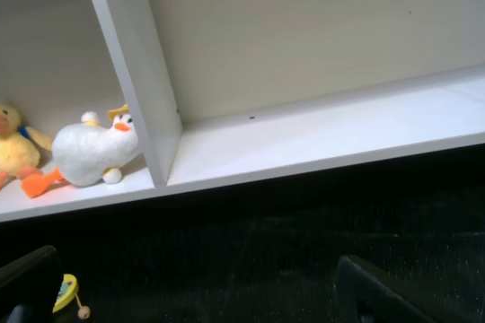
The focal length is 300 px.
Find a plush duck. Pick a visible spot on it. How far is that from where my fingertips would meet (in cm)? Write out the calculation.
Where the fingertips would meet: at (202, 254), depth ≈ 9.9 cm
Plush duck: at (10, 149), depth ≈ 42.0 cm
Forward = object depth - fingertip depth = 42.0 - 9.9 = 32.1 cm
Right of the fingertips ≈ -27.5 cm
Down from the fingertips ≈ -5.2 cm
Total distance = √(forward² + right² + down²) = √(32.1² + (-27.5)² + (-5.2)²) = 42.6 cm
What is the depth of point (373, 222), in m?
0.33
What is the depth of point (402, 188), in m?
0.36
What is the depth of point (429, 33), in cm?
42.6
